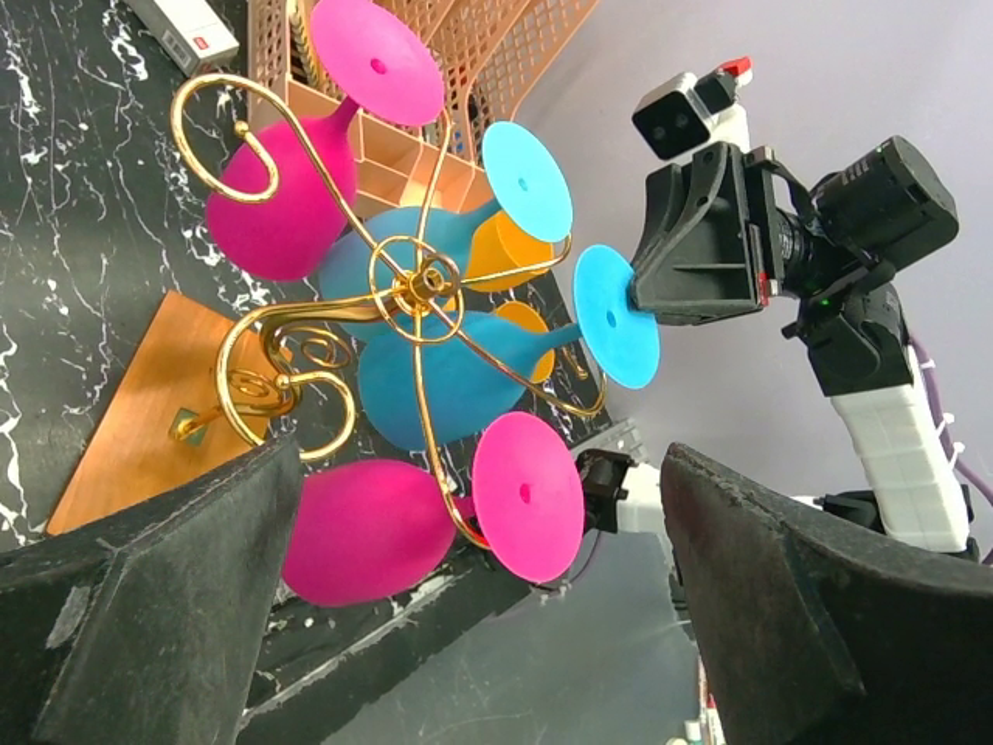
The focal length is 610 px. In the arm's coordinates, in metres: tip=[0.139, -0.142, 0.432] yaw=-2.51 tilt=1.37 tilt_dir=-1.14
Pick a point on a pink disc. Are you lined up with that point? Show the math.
Pink disc: at (525, 477)
Spot straight below the gripper: (66, 571)
Error right in the picture ≈ 0.101 m
Error up in the picture ≈ 0.026 m
Picture right, in the arm's axes = (cos(yaw), sin(yaw)) = (cos(-2.51), sin(-2.51)) = (-0.807, -0.590)
Picture up, in the arm's axes = (-sin(yaw), cos(yaw)) = (0.590, -0.807)
Move = error right × picture right + error up × picture up = 0.101 × (-0.807, -0.590) + 0.026 × (0.590, -0.807) = (-0.066, -0.081) m
Target = tip + move = (0.139, -0.142) + (-0.066, -0.081) = (0.073, -0.223) m
Distance to move = √((-0.066)² + (-0.081)²) = 0.104 m
Lined up (within 0.02 m)? 0.104 ≥ 0.02, so no
